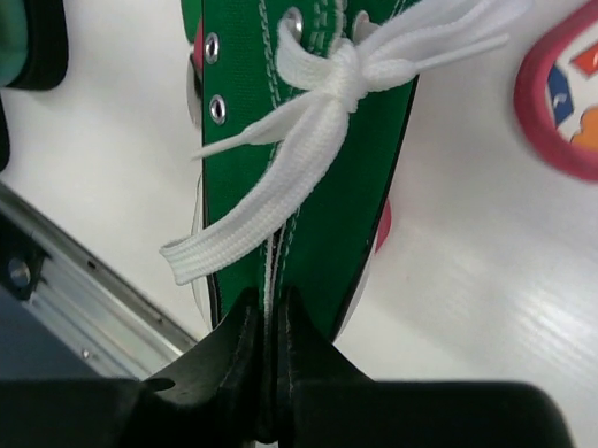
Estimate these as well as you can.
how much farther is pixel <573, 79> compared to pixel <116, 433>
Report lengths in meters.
Approximately 0.172 m.
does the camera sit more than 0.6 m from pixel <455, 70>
No.
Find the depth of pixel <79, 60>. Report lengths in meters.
Approximately 0.368 m.
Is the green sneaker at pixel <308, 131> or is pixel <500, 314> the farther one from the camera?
Pixel <500, 314>.
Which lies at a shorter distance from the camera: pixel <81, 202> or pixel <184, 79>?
Pixel <184, 79>.
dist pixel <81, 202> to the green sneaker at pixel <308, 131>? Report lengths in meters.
Approximately 0.357 m.
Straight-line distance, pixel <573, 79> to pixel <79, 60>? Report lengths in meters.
Approximately 0.349 m.
